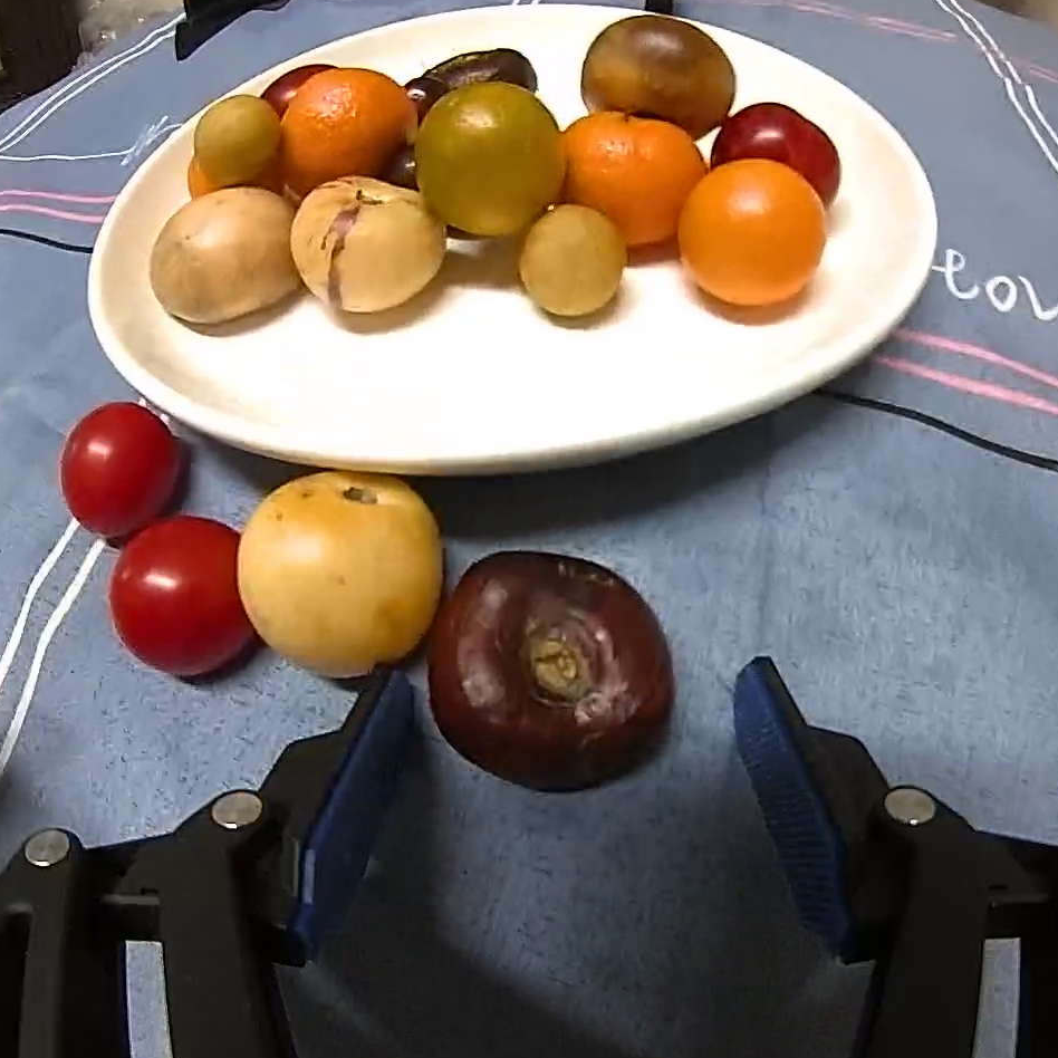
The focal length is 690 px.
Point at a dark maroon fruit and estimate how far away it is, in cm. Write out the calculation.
Pixel: (549, 660)
Edges: (427, 670), (671, 670)
Apparent size = 671 − 427 = 244 px
Real size ≈ 4.0 cm
Distance = focal length × real size ÷ apparent size = 690 × 4.0 ÷ 244 = 11.3 cm
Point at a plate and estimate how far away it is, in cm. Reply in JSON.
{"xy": [462, 377], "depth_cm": 16.1}
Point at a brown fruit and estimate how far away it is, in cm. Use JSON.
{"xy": [654, 66], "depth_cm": 15.8}
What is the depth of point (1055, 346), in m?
0.171
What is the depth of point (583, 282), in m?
0.158
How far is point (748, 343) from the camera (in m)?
0.163
